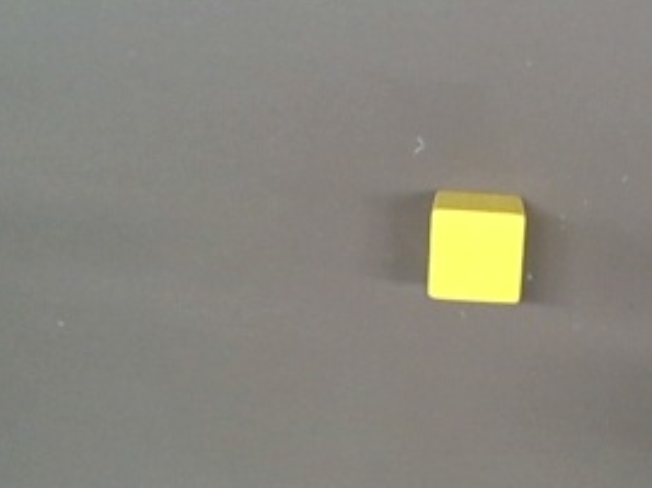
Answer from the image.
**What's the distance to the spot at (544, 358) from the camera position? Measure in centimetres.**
around 55.2 centimetres

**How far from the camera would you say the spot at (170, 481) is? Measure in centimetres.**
around 61.7 centimetres

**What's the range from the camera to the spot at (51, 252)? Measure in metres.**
around 0.589 metres

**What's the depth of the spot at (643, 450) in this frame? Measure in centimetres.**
around 55.6 centimetres

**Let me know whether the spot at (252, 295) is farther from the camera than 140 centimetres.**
no

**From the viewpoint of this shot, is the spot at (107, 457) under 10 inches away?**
no

